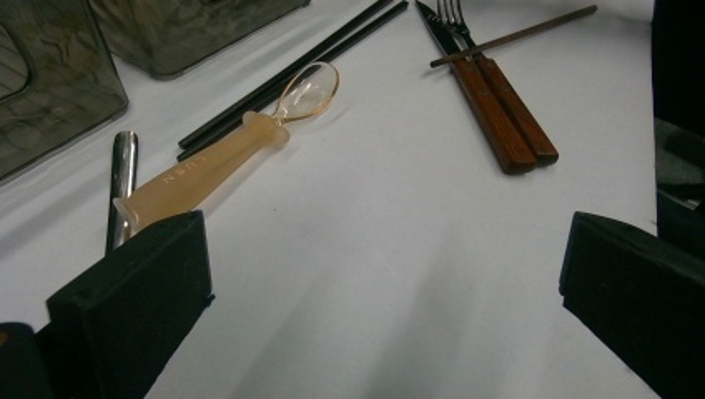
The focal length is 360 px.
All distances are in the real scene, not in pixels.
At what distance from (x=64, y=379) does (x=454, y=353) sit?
0.117m

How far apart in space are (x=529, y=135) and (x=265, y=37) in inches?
7.11

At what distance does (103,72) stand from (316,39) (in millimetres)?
138

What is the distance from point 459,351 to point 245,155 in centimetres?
12.5

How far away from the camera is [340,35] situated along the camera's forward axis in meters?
0.257

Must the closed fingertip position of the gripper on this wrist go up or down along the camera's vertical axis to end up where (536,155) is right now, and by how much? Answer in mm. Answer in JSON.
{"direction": "up", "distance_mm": 32}

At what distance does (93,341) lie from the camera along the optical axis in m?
0.054

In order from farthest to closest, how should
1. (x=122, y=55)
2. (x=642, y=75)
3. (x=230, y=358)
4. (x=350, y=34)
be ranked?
(x=642, y=75) > (x=350, y=34) > (x=122, y=55) > (x=230, y=358)

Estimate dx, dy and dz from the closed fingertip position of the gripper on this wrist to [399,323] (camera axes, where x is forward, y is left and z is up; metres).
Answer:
(0.024, -0.008, -0.040)

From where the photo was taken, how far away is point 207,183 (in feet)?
0.503

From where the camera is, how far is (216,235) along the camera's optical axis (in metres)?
0.149

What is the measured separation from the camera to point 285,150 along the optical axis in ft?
0.602

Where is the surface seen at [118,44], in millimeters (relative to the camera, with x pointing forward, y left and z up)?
(197, 129, 86)

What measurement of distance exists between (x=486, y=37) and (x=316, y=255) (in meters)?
0.246

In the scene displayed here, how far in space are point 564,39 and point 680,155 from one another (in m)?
1.146

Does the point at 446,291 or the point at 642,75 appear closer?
the point at 446,291

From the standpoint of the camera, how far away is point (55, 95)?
0.150m

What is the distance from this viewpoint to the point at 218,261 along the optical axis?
141mm

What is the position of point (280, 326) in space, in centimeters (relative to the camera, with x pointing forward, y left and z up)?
(13.0, 2.6, -4.6)

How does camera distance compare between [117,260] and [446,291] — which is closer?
[117,260]

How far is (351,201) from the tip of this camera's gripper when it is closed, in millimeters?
57

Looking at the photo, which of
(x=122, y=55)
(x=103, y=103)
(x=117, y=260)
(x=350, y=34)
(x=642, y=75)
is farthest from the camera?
(x=642, y=75)

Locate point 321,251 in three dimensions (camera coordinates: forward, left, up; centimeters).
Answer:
(15.1, 1.3, -2.2)

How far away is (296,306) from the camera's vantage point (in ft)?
0.444

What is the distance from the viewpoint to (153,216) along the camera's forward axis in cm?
13.5

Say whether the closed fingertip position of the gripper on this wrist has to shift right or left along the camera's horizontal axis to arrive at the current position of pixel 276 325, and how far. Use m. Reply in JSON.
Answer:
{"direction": "left", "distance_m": 0.037}

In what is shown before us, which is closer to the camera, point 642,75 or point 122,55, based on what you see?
point 122,55
